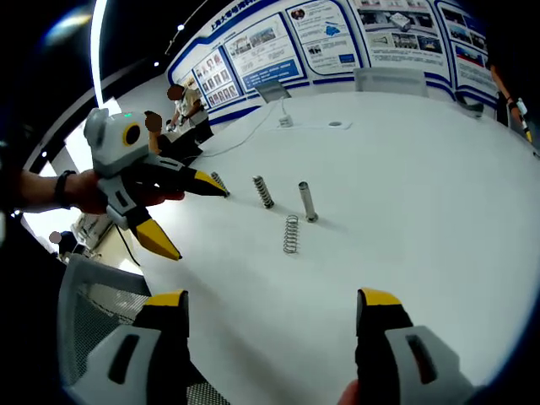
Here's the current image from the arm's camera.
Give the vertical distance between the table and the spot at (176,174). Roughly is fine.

Measured up from the table, the spot at (176,174) is at 12 cm.

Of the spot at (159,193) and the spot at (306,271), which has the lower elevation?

Of the spot at (159,193) and the spot at (306,271), the spot at (306,271) is lower.

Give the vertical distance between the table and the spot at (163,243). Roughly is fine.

Measured up from the table, the spot at (163,243) is at 10 cm.

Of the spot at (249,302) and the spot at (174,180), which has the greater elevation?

The one that's higher is the spot at (174,180).

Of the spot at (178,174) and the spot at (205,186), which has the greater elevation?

The one that's higher is the spot at (178,174).

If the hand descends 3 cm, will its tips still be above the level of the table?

yes

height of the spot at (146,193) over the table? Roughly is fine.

Measured up from the table, the spot at (146,193) is at 12 cm.

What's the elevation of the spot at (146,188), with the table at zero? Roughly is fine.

Measured up from the table, the spot at (146,188) is at 13 cm.

